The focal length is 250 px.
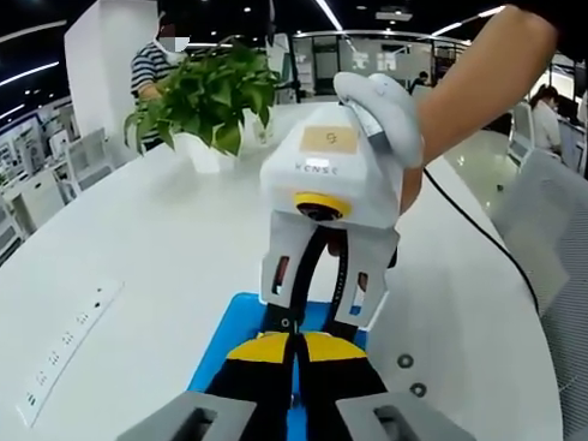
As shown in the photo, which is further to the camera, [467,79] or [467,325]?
[467,325]

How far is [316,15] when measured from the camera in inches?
161.98

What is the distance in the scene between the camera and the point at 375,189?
0.105 metres

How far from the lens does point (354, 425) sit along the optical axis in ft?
0.143

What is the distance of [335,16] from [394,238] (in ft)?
19.890

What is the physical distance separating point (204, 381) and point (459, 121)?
0.974 feet

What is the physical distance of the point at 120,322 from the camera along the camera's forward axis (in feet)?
0.834

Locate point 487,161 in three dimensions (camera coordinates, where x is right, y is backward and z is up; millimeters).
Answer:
(2644, -2653, 797)

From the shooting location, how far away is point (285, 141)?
118 millimetres

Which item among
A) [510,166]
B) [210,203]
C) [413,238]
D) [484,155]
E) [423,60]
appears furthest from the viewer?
[423,60]

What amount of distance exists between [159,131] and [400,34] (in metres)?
6.336

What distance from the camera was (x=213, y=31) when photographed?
4024 millimetres

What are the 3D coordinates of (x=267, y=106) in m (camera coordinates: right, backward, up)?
(-0.065, -0.566, 0.274)

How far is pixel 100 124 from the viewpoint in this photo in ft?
7.149

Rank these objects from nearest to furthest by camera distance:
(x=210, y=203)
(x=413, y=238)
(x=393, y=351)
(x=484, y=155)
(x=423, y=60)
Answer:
(x=393, y=351)
(x=413, y=238)
(x=210, y=203)
(x=484, y=155)
(x=423, y=60)

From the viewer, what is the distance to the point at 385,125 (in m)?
0.104

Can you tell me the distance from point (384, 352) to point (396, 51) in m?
6.558

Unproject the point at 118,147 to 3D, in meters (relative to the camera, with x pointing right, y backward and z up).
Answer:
(-1.928, -2.213, 0.798)

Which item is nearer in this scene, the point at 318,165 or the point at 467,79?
the point at 318,165

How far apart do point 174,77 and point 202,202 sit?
32.3 centimetres

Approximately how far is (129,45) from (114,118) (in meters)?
0.999

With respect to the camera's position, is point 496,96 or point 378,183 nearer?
point 378,183

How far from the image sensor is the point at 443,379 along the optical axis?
17.1 cm
